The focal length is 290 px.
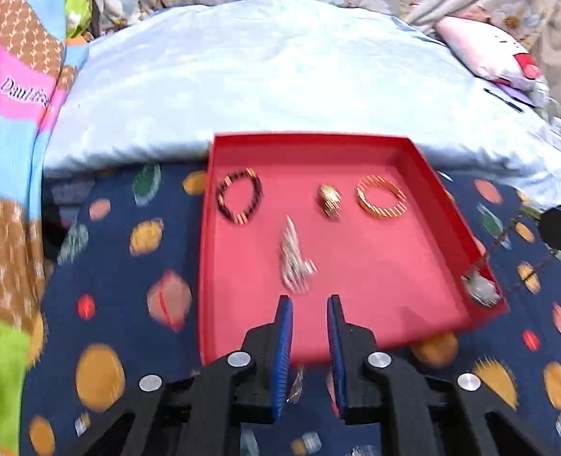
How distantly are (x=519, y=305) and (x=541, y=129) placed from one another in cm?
60.4

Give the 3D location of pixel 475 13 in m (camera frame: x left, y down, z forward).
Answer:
(-0.721, -0.838, 0.708)

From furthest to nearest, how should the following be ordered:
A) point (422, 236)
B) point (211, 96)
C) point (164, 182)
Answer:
point (211, 96) > point (164, 182) > point (422, 236)

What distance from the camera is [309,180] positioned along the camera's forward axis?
33.9 cm

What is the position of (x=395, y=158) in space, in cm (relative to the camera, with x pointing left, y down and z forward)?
(-15.0, -9.2, 35.8)

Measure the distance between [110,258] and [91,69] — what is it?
491mm

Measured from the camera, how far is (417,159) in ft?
1.046

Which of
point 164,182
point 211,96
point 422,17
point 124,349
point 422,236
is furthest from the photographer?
point 422,17

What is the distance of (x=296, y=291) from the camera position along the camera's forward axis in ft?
0.815

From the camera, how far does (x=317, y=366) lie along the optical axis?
207 mm

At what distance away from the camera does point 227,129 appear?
1.109ft

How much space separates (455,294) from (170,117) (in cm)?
39.7

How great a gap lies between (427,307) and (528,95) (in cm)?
107.6

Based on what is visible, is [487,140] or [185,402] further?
[487,140]

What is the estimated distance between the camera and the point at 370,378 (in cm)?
7.1

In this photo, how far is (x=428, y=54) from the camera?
28.79 inches

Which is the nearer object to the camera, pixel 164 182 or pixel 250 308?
pixel 250 308

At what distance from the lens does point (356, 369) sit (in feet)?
0.246

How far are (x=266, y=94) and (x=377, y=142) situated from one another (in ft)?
0.590

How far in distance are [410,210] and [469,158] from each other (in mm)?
182

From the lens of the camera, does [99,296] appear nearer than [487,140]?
Yes

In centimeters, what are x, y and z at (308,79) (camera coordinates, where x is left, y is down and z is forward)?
(-4.3, -25.1, 44.9)

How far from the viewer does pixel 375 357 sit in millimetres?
76
